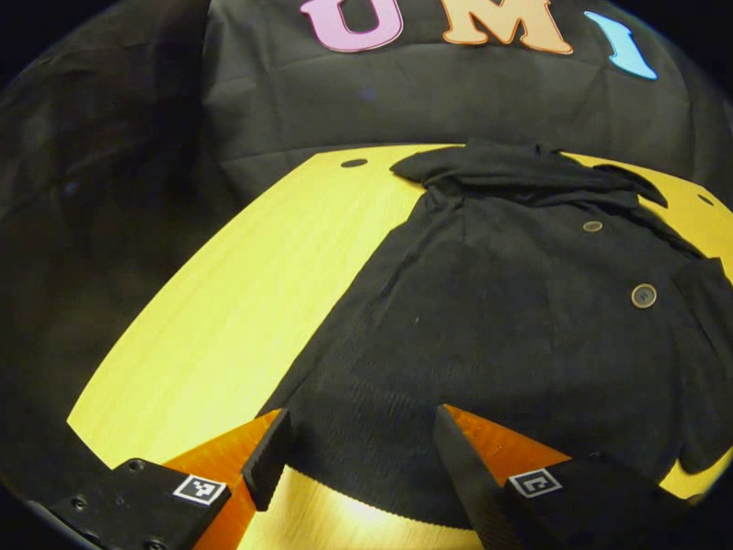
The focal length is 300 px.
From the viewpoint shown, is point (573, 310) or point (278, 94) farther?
point (278, 94)

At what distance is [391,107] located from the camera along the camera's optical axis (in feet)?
2.17

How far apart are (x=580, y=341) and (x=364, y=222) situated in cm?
24.3

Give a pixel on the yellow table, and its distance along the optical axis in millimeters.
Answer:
(230,306), 227 millimeters

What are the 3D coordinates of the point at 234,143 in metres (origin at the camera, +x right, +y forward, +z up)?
(-0.419, 0.780, 0.486)

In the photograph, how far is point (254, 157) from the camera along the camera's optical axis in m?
0.81

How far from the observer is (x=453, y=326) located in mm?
177

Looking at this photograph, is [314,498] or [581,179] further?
[581,179]

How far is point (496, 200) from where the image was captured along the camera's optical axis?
0.29 m

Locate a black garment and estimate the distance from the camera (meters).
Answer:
[507,325], 0.169 meters

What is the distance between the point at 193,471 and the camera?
0.07 m

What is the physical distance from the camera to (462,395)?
0.14 m

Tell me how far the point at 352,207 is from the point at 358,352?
0.742 feet

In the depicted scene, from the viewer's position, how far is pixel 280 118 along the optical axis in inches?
28.72

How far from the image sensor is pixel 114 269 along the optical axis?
17.58 inches

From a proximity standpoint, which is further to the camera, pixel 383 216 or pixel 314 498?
pixel 383 216

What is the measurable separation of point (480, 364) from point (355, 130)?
0.78 metres

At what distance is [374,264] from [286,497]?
0.20 metres

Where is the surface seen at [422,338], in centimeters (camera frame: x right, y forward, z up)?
(3.5, 17.4, -4.5)
